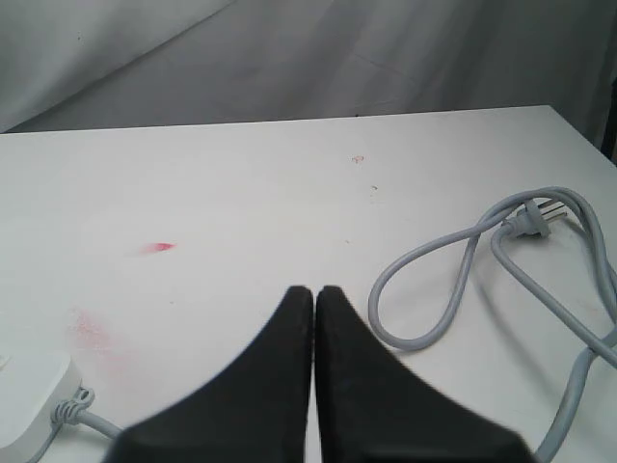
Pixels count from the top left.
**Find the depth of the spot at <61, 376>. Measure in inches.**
It's 11.8 in away.

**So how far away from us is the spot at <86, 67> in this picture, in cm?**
Close to 90.2 cm.

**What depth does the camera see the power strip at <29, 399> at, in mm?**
It's 284 mm away.

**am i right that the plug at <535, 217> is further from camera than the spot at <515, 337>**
yes

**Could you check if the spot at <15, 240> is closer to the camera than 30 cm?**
no

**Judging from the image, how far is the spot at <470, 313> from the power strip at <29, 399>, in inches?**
Roughly 11.7 in.

